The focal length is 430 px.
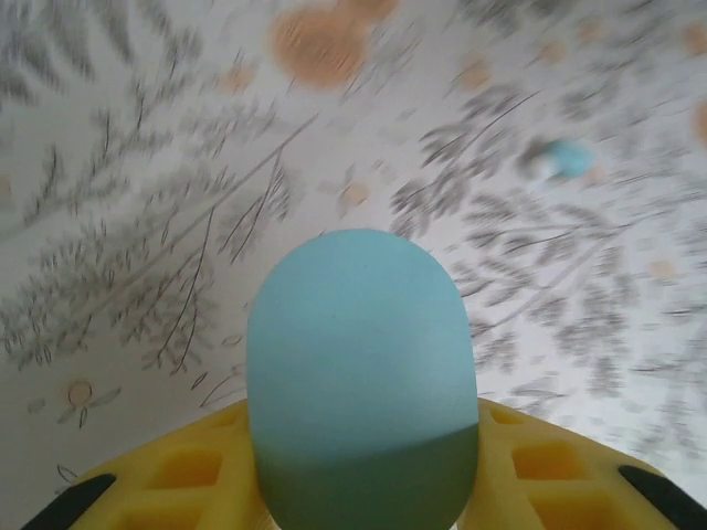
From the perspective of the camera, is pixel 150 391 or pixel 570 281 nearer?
pixel 150 391

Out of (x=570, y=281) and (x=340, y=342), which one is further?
(x=570, y=281)

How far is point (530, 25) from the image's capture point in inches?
8.92

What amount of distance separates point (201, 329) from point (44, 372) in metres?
0.058

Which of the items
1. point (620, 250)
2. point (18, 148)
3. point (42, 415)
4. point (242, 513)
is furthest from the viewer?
point (620, 250)

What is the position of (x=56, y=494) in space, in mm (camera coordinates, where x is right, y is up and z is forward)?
(-106, -80, 150)

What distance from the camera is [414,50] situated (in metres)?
0.213

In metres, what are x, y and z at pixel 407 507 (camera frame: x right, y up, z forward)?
(0.008, -0.040, 0.071)

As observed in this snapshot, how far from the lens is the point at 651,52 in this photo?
233 mm

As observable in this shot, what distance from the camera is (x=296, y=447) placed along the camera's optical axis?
7.0cm

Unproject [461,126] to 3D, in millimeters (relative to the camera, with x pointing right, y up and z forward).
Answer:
(50, 67, 206)

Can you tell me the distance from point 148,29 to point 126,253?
0.352 ft

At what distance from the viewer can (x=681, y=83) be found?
0.757ft

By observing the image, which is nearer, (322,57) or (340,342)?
(340,342)

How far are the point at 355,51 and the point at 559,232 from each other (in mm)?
131

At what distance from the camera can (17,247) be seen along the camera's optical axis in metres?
0.167

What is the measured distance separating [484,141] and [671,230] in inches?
4.00

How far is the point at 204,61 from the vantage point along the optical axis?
196 mm

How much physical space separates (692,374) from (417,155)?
0.522 ft

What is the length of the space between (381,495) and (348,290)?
34 millimetres

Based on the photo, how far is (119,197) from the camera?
0.177 m

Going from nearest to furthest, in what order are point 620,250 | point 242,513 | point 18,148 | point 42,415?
point 242,513
point 42,415
point 18,148
point 620,250

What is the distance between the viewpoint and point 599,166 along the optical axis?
0.693ft
